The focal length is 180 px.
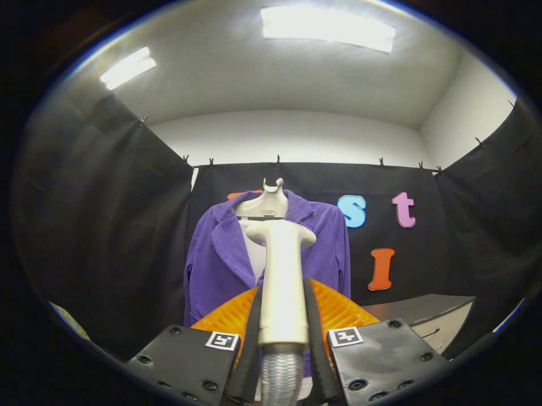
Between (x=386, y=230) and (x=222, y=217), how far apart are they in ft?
3.458

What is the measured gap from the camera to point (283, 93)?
7.013 feet

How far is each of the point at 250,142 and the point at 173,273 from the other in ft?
6.192

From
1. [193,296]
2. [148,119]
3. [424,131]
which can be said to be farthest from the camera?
[148,119]

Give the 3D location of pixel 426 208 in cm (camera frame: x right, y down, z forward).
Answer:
(116.1, 3.6, 102.6)

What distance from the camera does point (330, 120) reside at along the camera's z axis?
2.267m

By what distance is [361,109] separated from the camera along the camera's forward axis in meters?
2.122

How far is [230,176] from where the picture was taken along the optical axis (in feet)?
4.797

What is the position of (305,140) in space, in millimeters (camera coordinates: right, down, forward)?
(407, -887, 2137)

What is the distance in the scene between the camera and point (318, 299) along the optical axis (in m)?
0.098

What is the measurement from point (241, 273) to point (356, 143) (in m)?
2.250

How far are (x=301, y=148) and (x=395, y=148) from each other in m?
1.292

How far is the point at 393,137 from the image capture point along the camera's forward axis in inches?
80.28

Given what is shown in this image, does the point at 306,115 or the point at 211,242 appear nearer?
the point at 211,242

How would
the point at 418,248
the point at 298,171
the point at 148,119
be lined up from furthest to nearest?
the point at 148,119
the point at 298,171
the point at 418,248

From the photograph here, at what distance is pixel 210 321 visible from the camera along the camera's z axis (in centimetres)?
7.6

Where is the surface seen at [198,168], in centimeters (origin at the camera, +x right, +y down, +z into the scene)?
(-66.7, -36.0, 158.0)

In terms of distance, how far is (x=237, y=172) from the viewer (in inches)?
57.91

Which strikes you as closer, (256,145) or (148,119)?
(256,145)

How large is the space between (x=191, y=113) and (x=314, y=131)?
2.087m

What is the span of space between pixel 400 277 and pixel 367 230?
45.0 cm

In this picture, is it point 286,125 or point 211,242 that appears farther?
point 286,125

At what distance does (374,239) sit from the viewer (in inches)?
40.69
